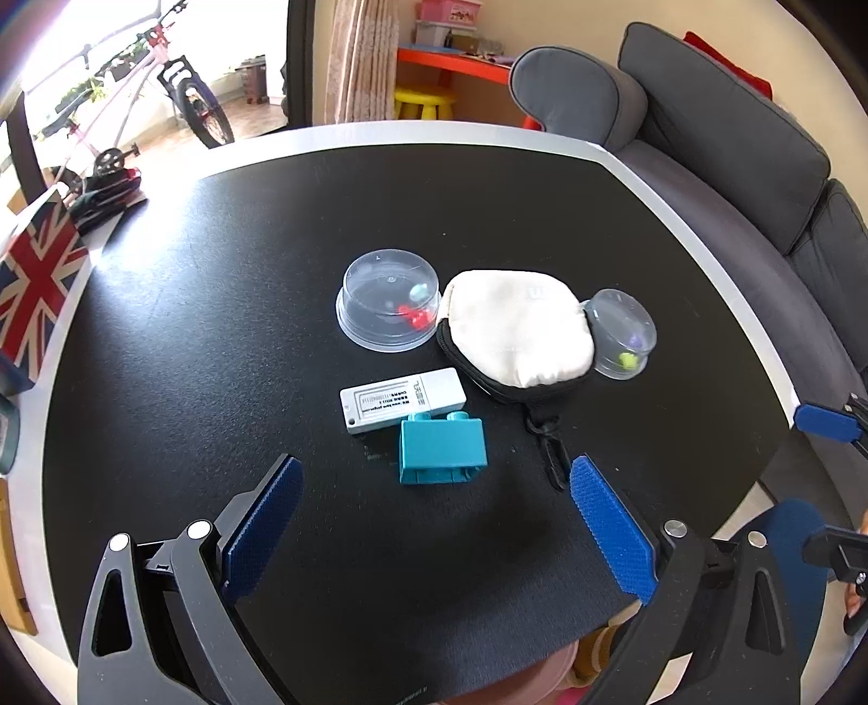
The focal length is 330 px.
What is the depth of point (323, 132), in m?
0.318
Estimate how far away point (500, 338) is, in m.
0.163
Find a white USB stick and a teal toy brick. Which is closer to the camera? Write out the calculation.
White USB stick: at (378, 405), depth ~ 14.7 cm
Teal toy brick: at (438, 451), depth ~ 11.9 cm
Comparison: 11.9 < 14.7
Answer: teal toy brick
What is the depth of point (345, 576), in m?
0.116
